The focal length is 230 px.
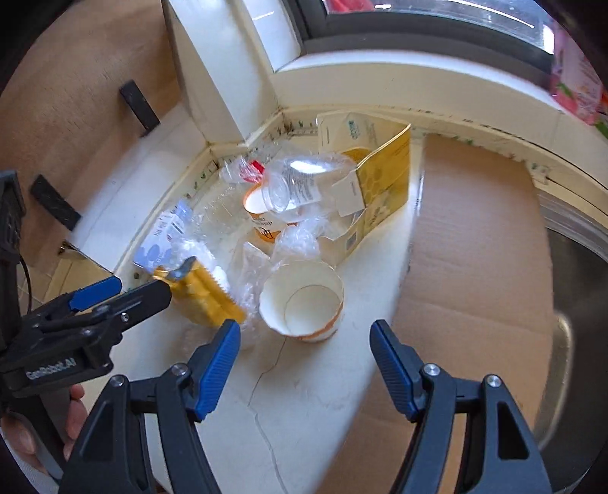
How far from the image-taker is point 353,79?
24.6 centimetres

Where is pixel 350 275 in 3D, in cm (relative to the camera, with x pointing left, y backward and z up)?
(-4.0, -20.3, -1.3)

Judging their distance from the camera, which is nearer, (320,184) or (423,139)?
(320,184)

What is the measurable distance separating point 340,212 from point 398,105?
223 mm

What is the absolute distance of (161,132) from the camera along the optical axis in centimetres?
25.5

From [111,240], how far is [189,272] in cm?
21.2

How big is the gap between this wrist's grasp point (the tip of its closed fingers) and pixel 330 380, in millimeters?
68

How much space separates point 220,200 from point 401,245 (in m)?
0.248

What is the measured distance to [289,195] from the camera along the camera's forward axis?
173 mm

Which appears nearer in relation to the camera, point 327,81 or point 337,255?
point 337,255

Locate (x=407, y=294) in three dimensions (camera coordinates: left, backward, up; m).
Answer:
(-0.081, -0.171, -0.026)

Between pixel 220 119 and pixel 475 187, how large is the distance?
0.345m

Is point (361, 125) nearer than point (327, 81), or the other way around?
point (361, 125)

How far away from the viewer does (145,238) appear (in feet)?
0.914

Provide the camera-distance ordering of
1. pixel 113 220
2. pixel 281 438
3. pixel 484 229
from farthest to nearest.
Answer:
1. pixel 113 220
2. pixel 484 229
3. pixel 281 438

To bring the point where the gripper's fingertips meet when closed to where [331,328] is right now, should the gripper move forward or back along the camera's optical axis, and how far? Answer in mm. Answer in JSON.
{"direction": "forward", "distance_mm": 32}

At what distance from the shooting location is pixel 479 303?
0.485 feet

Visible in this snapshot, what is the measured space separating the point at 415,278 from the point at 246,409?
0.591ft

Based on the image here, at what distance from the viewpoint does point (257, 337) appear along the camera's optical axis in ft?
0.645

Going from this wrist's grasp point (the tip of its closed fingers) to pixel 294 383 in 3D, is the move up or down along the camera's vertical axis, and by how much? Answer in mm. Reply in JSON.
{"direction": "down", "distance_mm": 61}

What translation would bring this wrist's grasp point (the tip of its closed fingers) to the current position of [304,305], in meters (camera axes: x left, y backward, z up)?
(0.002, -0.072, -0.002)

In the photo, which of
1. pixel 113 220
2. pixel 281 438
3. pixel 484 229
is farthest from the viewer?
pixel 113 220

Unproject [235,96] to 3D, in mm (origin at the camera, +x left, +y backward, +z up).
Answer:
(97, -256, 231)

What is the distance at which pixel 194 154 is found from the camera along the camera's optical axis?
324 mm

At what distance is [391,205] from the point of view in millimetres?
207

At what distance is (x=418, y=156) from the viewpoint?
9.93 inches

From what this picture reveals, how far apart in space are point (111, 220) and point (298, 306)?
27.5 cm
